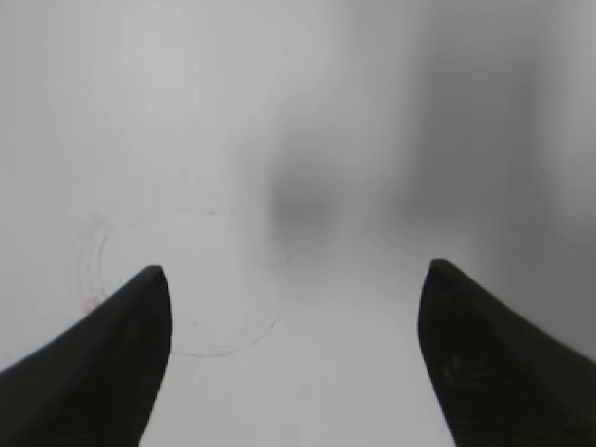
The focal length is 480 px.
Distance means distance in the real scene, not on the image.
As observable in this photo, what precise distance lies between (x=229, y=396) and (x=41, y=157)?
13.8 centimetres

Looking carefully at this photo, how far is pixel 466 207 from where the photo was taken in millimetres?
194

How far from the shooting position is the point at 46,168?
0.618ft

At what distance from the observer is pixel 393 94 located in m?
0.17

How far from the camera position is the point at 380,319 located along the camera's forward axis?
8.55 inches

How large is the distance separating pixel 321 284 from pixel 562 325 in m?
0.11

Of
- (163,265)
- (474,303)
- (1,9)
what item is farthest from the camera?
(163,265)

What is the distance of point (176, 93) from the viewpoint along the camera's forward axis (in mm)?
176

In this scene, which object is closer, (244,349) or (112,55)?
(112,55)

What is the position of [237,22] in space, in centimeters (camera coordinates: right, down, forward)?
(-2.1, -7.0, 16.6)

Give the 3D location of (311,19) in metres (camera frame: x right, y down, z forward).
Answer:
(0.005, -0.071, 0.165)

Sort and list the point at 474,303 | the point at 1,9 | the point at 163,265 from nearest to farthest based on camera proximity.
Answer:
the point at 474,303 < the point at 1,9 < the point at 163,265

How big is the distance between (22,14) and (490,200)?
18.6 centimetres

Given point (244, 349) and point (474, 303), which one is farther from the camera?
point (244, 349)

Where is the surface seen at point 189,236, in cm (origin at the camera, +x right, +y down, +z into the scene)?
(-4.5, 0.5, 20.0)

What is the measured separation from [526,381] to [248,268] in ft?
0.47

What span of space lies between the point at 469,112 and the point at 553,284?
8.8 centimetres

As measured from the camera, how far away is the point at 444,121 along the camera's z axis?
0.589ft

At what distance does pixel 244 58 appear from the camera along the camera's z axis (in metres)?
0.17

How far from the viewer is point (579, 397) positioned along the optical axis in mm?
67

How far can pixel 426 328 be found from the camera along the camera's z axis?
11.7 centimetres

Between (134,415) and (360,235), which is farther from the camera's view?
(360,235)
